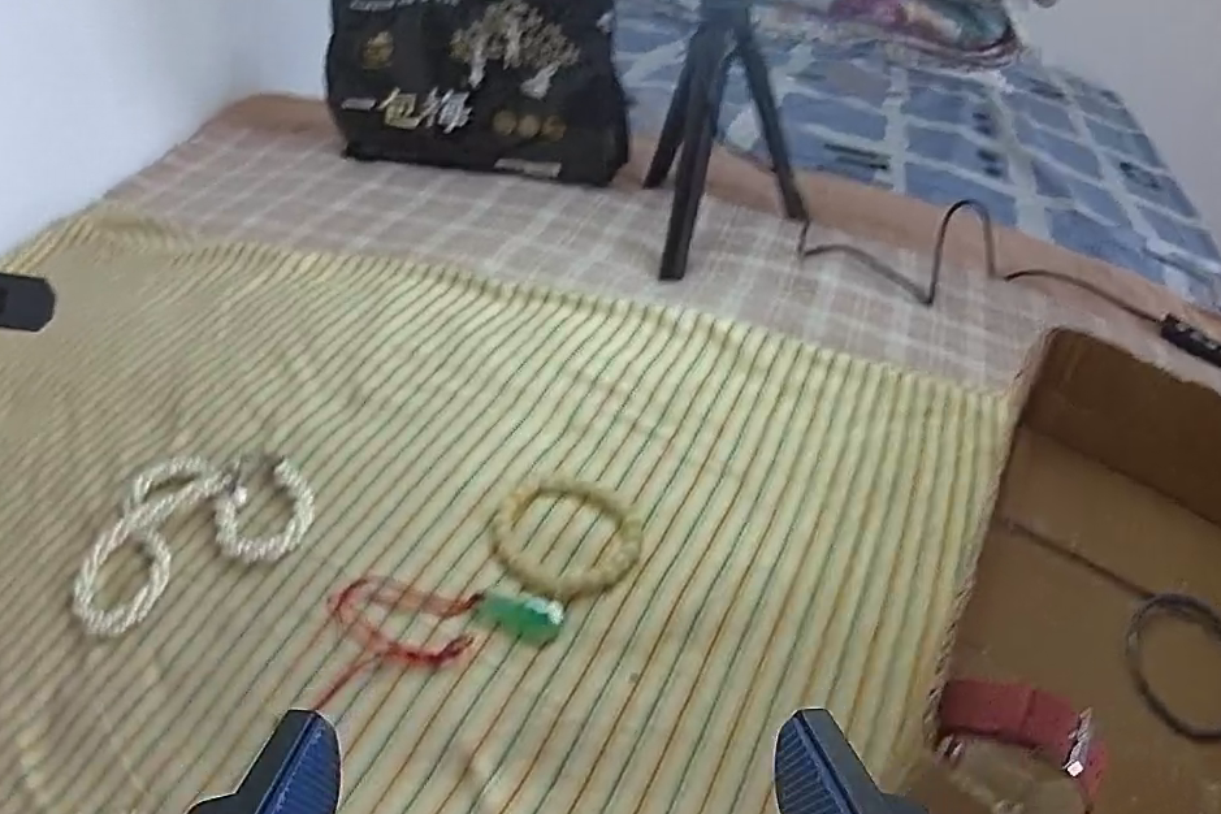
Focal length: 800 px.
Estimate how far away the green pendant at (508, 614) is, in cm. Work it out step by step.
Real size: about 3.1 cm
Endpoints: (479, 607), (562, 627)
Apparent size = sqrt((562 - 479)^2 + (627 - 607)^2) = 85 px
Depth = focal length * real size / apparent size = 800 * 3.1 / 85 = 29.2 cm
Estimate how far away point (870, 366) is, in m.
0.39
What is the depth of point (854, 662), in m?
0.27
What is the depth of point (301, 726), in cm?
10.4
